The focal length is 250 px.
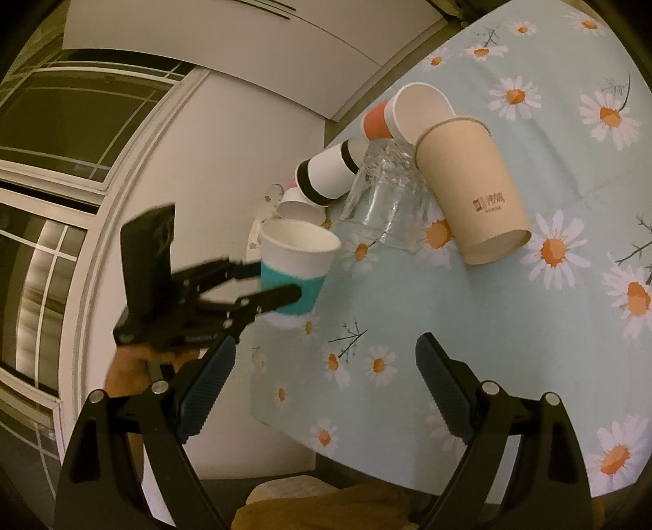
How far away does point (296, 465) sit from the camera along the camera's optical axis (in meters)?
0.720

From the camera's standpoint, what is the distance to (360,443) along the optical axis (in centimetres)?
21.2

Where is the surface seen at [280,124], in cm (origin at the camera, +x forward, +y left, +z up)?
(120.1, 23.4, 80.4)

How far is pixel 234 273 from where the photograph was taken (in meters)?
0.257

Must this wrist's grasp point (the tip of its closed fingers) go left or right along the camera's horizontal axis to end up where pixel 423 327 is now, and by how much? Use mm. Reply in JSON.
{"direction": "right", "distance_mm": 83}

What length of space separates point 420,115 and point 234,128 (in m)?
1.125

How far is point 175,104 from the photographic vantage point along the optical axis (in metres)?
0.832

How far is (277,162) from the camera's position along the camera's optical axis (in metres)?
1.110

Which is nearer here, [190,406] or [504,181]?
[190,406]

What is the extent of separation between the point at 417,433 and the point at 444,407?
0.423 feet

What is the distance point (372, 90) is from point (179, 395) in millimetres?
1579

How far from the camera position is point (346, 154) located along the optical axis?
0.876 ft

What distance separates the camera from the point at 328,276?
0.335 m

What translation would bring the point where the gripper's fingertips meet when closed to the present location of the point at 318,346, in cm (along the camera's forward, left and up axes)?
(18.9, 0.7, -6.3)

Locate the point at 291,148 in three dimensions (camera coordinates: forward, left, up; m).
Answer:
(1.199, 0.163, 0.643)

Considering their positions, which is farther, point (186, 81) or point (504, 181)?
point (186, 81)

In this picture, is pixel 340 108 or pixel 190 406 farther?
pixel 340 108

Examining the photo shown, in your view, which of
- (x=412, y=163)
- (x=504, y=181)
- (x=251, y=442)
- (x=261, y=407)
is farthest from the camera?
(x=251, y=442)

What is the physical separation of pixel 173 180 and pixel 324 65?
3.314ft

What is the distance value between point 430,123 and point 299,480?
87.8 centimetres

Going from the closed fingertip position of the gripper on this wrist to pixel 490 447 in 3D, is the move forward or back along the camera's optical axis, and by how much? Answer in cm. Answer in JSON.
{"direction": "back", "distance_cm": 8.6}

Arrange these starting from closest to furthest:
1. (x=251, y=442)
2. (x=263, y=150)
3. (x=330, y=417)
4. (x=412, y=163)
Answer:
(x=412, y=163) → (x=330, y=417) → (x=251, y=442) → (x=263, y=150)

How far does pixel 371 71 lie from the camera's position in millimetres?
1058

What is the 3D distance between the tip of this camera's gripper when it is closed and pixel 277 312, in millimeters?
111

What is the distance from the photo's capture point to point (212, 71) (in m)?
1.017

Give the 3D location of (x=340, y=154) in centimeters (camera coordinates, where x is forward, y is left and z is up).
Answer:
(27.2, -2.1, 13.7)

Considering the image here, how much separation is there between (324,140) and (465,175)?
4.796 feet
